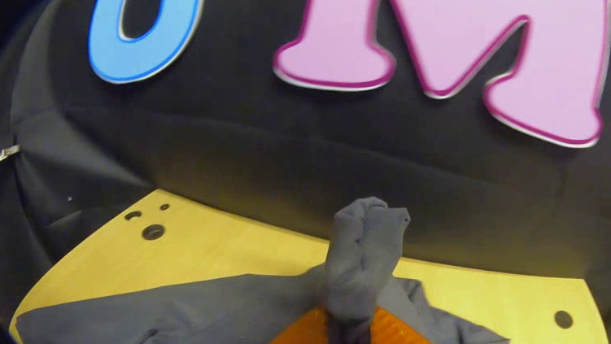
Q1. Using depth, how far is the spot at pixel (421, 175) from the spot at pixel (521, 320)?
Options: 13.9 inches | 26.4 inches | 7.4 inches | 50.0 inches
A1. 13.9 inches

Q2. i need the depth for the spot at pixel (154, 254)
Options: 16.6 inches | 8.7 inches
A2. 16.6 inches

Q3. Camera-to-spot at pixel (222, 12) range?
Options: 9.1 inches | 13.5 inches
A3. 9.1 inches

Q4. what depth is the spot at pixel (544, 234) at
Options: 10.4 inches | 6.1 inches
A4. 10.4 inches

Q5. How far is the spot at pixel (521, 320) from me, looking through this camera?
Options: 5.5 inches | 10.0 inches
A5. 10.0 inches

